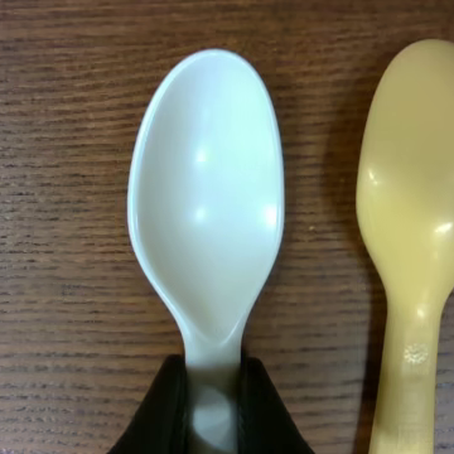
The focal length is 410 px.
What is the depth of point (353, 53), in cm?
9.0
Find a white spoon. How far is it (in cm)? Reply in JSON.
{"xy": [206, 177], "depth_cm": 8.6}
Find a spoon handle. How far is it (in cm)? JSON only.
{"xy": [405, 407], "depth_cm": 9.3}
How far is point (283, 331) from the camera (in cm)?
9.8
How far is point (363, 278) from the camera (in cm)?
9.6
